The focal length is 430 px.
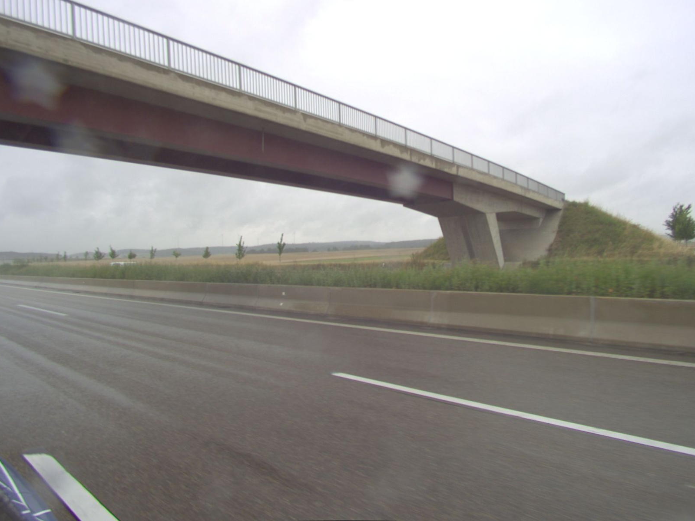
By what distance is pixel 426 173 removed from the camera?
2525 centimetres

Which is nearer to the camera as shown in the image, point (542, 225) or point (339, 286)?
point (339, 286)

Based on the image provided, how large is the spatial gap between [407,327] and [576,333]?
3859mm

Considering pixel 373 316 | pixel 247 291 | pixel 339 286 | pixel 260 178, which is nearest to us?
pixel 373 316

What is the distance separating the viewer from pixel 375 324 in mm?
10982

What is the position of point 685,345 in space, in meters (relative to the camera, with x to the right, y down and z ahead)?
(5.58, 1.36, 7.12)

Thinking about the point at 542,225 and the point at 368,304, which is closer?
the point at 368,304

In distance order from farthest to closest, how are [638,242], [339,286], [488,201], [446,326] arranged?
[638,242] → [488,201] → [339,286] → [446,326]

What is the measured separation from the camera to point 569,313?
8472 millimetres

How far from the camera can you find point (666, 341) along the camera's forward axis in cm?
723

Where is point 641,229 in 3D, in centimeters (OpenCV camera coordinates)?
(2513, -259, 3683)

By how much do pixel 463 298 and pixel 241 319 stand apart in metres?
6.10

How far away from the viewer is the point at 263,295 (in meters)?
15.0

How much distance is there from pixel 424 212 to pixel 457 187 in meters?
4.17

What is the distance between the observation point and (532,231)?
39855 mm

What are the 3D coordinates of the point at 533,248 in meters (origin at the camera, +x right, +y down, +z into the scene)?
(16.24, -1.00, 37.64)

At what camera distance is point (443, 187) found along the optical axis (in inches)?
1068

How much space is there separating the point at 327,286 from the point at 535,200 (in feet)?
93.6

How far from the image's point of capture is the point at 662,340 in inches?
287

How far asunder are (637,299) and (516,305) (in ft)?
7.10

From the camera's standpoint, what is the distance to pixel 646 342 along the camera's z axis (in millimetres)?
7527

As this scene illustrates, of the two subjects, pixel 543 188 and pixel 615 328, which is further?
pixel 543 188

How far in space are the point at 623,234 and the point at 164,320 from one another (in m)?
36.3
